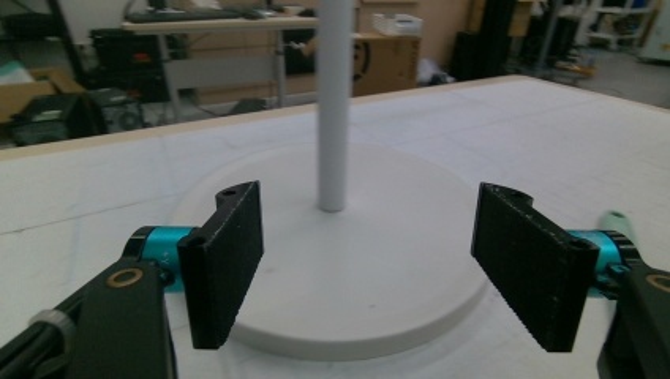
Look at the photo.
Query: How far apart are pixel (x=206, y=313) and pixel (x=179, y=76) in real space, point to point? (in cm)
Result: Estimated: 194.7 centimetres.
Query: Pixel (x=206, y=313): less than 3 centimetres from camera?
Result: No
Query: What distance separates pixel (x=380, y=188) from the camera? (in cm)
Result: Close to 25.3 centimetres.
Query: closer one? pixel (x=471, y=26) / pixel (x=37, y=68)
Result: Pixel (x=37, y=68), it seems.
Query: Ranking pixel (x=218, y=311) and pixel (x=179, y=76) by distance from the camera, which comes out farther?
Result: That would be pixel (x=179, y=76).
